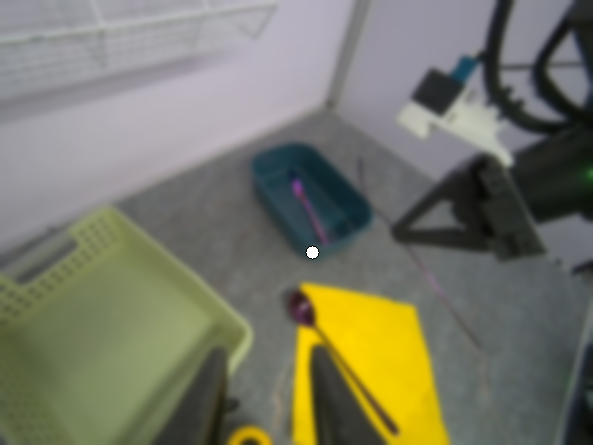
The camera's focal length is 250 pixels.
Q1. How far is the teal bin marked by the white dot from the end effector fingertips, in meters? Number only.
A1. 0.343

